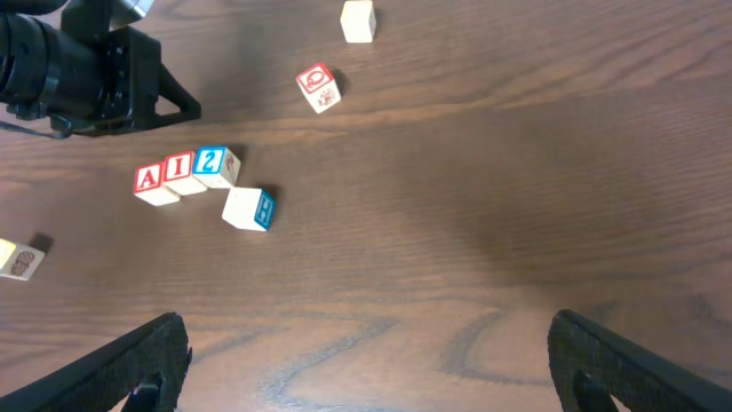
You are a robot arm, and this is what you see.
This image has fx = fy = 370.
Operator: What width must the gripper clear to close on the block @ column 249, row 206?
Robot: I'd estimate 4.1cm.
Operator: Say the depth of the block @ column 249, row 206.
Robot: About 31.8cm from the camera.
